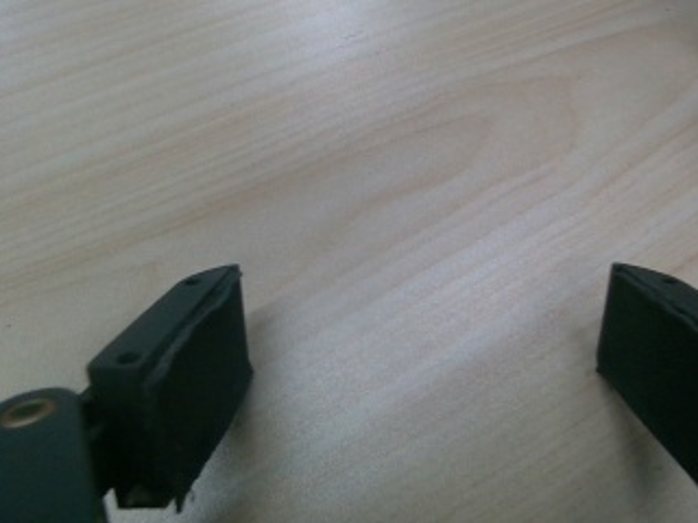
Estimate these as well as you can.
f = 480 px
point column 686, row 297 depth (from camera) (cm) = 7
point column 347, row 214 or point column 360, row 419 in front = point column 360, row 419
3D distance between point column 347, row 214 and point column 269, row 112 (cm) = 4
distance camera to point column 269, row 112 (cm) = 14
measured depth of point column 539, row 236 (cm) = 12
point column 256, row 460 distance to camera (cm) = 10
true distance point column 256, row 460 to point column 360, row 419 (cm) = 2
